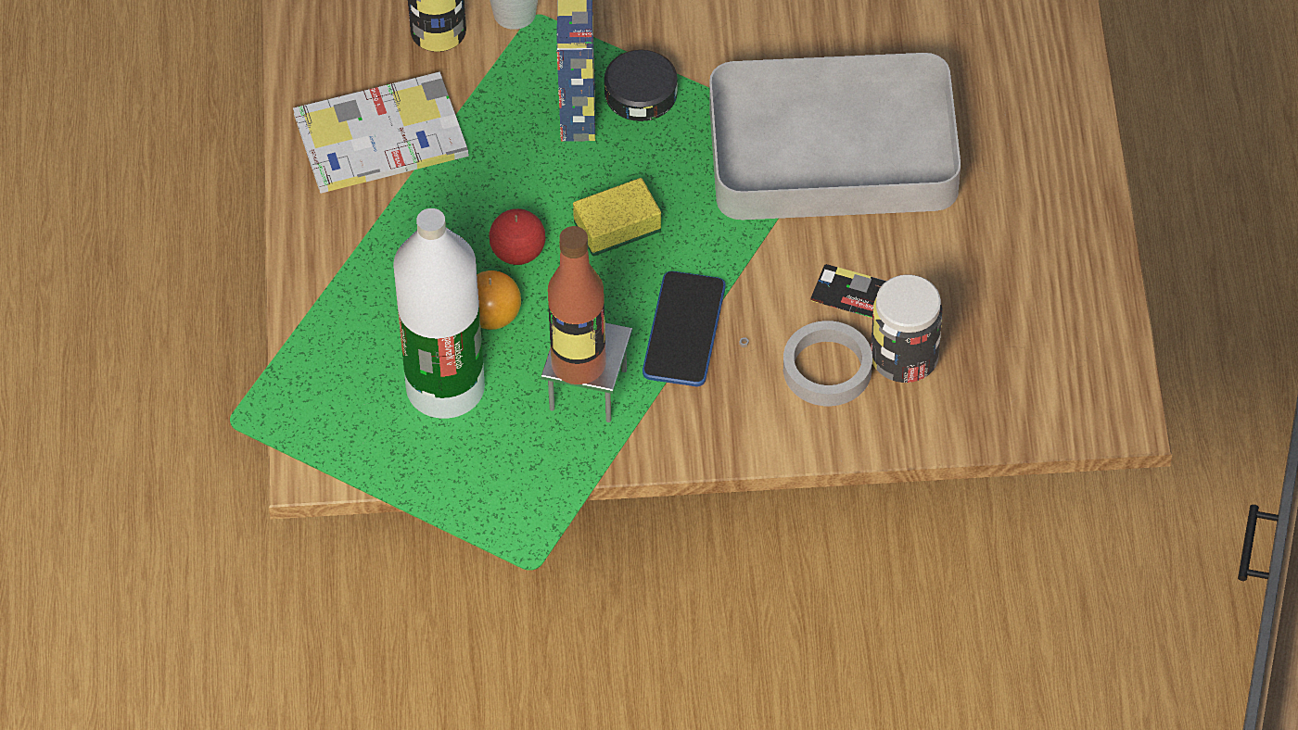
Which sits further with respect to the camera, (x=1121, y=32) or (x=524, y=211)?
(x=1121, y=32)

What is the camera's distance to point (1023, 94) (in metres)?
4.954

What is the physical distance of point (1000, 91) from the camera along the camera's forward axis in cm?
495.7

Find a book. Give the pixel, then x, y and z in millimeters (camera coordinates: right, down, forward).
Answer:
(380,132), at (-311, -269, 4914)

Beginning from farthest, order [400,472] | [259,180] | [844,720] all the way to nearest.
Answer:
[259,180] → [844,720] → [400,472]

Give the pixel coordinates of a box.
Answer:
(576, 69)

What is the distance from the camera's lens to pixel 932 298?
4651 millimetres

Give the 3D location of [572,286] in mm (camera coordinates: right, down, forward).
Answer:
(-81, -83, 4502)

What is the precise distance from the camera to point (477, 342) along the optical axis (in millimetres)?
4625

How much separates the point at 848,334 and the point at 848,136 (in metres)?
0.294

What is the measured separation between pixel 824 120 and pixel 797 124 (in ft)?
0.104

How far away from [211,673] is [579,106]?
942mm

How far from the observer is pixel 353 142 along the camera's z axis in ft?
16.097

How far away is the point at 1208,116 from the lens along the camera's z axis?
19.022 ft

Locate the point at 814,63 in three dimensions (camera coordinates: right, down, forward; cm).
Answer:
(19.2, -35.0, 492.4)

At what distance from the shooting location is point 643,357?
4.744 m

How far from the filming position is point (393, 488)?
15.250 ft

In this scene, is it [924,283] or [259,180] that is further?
[259,180]

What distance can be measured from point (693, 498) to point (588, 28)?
34.28 inches
